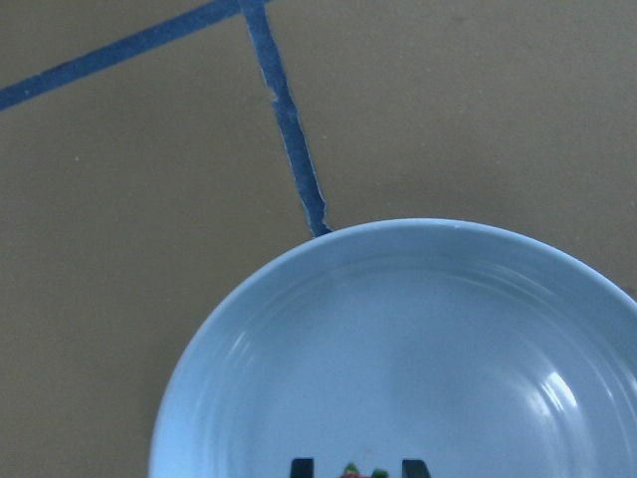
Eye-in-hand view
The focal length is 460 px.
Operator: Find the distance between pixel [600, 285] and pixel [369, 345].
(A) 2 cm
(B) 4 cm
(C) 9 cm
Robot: (C)
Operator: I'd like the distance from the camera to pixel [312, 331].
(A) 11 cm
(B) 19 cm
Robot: (B)
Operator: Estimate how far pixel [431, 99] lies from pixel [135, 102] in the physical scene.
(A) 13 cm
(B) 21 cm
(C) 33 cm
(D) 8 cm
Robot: (A)
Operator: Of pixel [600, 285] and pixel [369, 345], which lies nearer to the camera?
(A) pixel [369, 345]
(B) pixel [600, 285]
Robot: (B)
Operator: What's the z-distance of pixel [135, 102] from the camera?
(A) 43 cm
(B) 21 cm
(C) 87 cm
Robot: (B)
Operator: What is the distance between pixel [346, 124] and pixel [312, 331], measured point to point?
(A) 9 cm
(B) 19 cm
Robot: (A)
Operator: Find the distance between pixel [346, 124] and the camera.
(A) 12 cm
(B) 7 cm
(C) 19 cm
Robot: (C)
